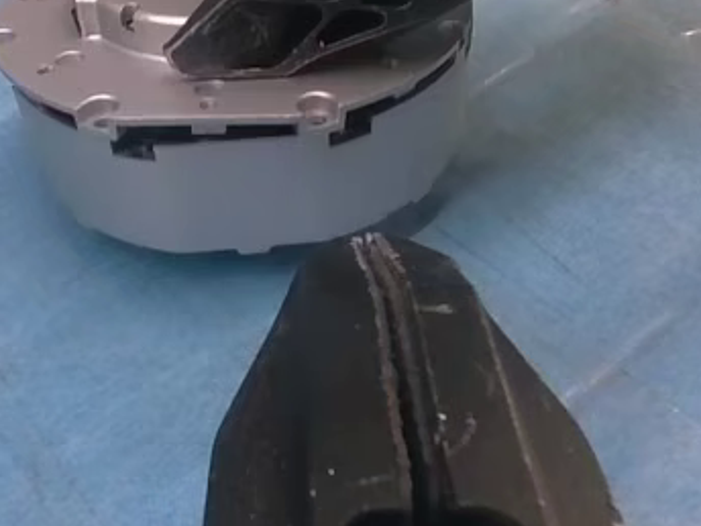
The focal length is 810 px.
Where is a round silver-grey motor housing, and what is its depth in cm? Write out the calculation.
Position in the image: (166, 162)
Edge pixels: (11, 80), (463, 80)
Size in the image = 463 - 11 = 452 px
True size ≈ 7.9 cm
Depth = focal length · true size / size in the image = 810 · 7.9 / 452 = 14.2 cm
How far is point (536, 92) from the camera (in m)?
0.20
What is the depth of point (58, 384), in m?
0.14
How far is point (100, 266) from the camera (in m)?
0.16
